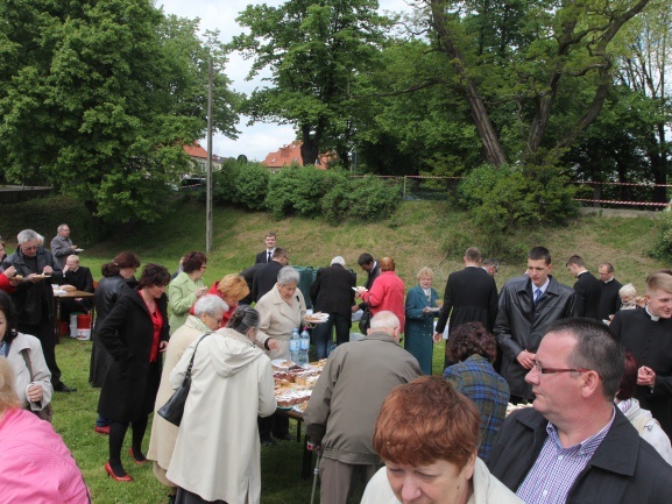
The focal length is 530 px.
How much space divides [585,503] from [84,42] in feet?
75.9

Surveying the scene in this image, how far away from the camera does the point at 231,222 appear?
24.5m

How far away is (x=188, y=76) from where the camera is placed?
88.6ft

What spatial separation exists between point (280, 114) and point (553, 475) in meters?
25.1

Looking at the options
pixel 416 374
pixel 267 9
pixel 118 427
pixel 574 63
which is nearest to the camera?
pixel 416 374

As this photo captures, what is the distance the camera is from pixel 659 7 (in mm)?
21451

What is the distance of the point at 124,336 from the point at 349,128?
80.8 feet

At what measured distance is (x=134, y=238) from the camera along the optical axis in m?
25.0

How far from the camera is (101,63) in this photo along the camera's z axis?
840 inches

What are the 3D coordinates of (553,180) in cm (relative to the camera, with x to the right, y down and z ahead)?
(706, -230, 1714)

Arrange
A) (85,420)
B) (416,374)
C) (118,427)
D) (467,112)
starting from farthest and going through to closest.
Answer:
(467,112) > (85,420) > (118,427) > (416,374)

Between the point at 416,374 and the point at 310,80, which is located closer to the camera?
the point at 416,374

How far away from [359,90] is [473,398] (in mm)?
22667

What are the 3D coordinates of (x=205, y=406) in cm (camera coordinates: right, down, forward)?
(-87, 104, 359)

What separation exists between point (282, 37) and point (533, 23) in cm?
1175

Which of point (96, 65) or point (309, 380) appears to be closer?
point (309, 380)

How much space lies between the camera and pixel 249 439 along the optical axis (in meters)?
3.65

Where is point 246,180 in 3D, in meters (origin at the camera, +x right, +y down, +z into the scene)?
(-4.11, -3.26, 24.60)

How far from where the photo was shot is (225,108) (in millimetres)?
35335

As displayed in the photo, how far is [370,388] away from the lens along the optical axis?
3.38 metres

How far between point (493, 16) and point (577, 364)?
75.2 feet

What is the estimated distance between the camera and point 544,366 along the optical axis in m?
2.00

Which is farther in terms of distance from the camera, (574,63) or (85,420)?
(574,63)
